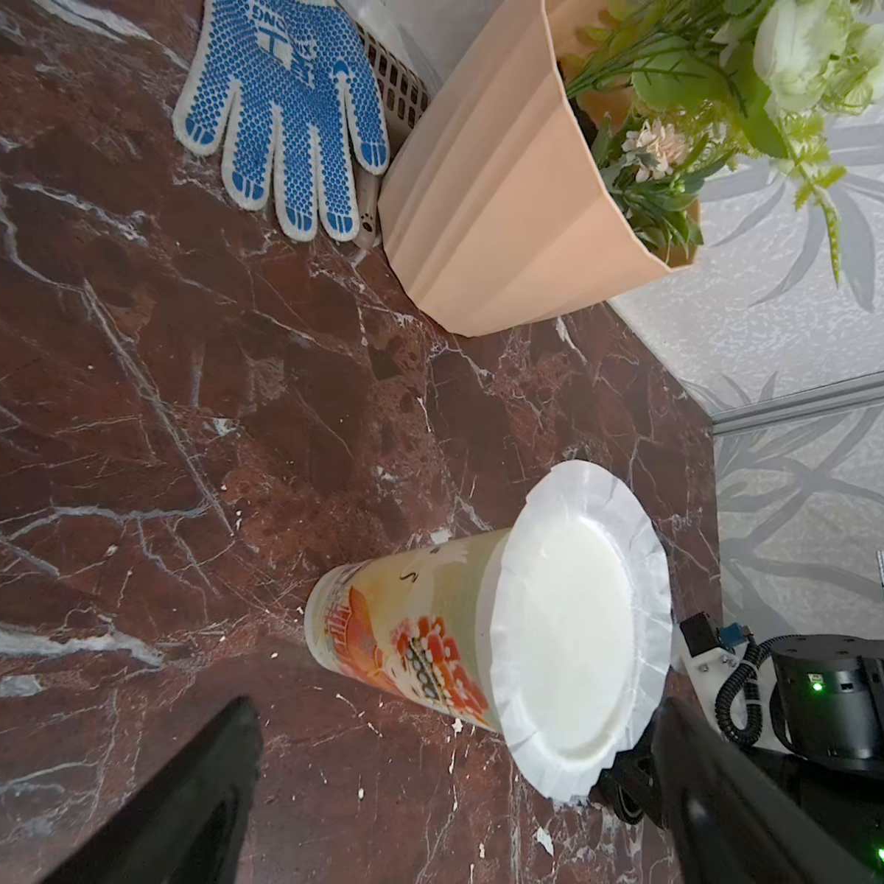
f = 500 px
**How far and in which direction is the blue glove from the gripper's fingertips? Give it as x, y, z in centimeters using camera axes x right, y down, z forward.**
-12.7, -28.8, 25.2

